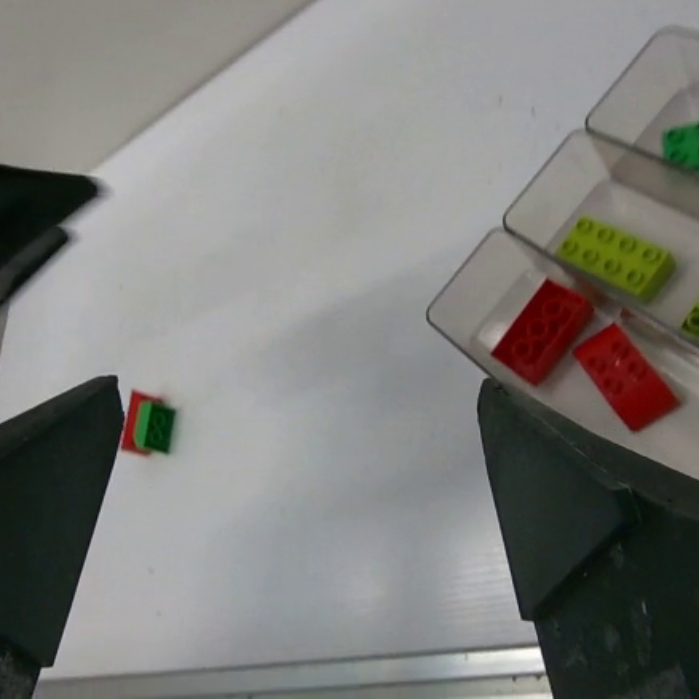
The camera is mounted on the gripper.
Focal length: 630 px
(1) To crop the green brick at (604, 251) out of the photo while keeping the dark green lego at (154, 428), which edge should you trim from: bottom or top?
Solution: top
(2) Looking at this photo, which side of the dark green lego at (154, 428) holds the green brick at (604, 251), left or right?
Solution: right
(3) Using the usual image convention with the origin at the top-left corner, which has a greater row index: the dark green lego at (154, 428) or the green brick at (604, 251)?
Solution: the dark green lego
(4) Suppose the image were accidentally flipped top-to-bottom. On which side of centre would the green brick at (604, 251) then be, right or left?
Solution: right
